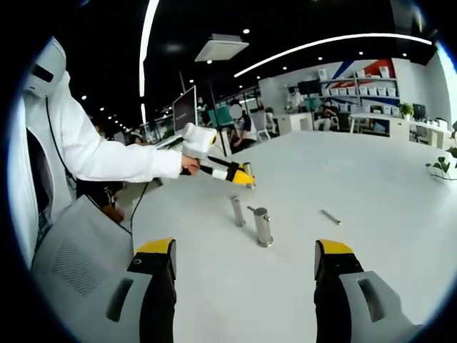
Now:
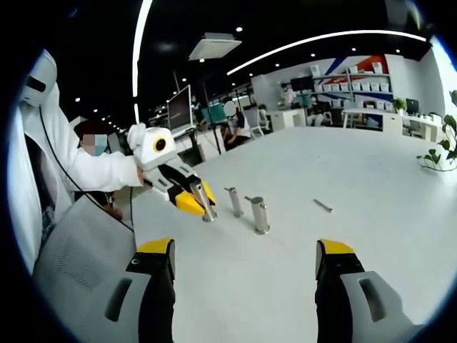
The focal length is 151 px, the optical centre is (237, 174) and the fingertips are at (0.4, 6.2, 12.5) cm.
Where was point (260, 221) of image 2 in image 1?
[263, 234]
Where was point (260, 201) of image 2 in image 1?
[264, 213]
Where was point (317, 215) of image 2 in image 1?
[324, 226]
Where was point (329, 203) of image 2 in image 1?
[336, 213]
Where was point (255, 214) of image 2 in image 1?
[258, 225]
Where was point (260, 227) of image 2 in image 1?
[263, 240]
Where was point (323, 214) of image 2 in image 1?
[330, 225]
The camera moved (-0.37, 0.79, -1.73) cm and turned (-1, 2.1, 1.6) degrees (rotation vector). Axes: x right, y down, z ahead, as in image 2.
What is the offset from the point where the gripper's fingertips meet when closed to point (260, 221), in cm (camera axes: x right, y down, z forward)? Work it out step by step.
In image 1: (263, 234)
Lens distortion: small
Corrected for the turn = (263, 234) rotated by (1, -2.1, -1.6) degrees = (259, 230)
Parallax in y = 230 - 221 = 9 px, too small to triangulate
Depth ≈ 23.0 cm
Right of the camera ≈ 3.5 cm
Down from the camera ≈ 7.5 cm
Offset = (right, down, depth) - fingertips = (3.5, 7.5, 23.0) - (0.4, 6.2, 12.5) = (3.1, 1.3, 10.5) cm
Would the fingertips close on that exact spot? no
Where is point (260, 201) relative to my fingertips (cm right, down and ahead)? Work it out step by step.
In image 1: (264, 213)
Lens distortion: small
Corrected for the turn = (264, 213) rotated by (1, -2.1, -1.6) degrees = (259, 209)
Parallax in y = 209 - 201 = 8 px, too small to triangulate
Depth ≈ 21.7 cm
Right of the camera ≈ 3.4 cm
Down from the camera ≈ 4.0 cm
Offset = (right, down, depth) - fingertips = (3.4, 4.0, 21.7) - (0.4, 6.2, 12.5) = (3.0, -2.2, 9.2) cm
Would the fingertips close on that exact spot? no
